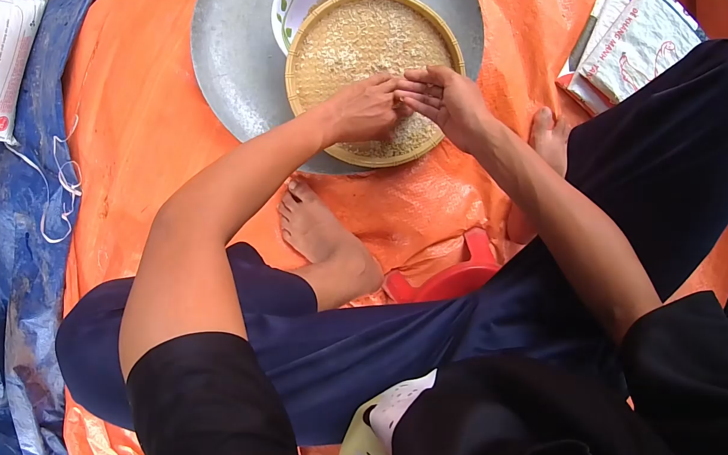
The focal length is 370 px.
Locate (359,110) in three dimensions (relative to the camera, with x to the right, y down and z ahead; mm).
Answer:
(-4, -152, 464)

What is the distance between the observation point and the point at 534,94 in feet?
1.893

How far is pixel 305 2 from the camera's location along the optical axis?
1.718 ft

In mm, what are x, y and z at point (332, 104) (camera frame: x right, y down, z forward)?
(-39, -162, 464)

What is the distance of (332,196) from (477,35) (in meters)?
0.372

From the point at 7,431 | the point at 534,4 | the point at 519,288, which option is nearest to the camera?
the point at 519,288

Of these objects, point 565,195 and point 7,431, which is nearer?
point 565,195

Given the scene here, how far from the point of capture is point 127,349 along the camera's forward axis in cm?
19.1

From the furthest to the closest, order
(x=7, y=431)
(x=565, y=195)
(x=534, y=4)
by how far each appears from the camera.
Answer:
(x=7, y=431), (x=534, y=4), (x=565, y=195)

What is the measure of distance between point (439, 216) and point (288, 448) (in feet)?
1.648

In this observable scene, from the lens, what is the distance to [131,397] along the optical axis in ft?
0.549

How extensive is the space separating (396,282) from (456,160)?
0.766 feet

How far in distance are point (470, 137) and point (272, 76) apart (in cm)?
37.9

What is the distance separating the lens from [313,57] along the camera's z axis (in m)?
0.503

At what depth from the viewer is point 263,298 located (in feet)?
1.164

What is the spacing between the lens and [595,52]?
0.483 m

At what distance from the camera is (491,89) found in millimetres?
573

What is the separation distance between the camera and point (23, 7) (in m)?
0.480

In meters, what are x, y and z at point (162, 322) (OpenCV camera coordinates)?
(-0.120, 0.060, 0.195)

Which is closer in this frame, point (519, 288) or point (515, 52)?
point (519, 288)

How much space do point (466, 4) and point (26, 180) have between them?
3.534ft

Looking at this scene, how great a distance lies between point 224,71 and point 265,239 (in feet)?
1.020
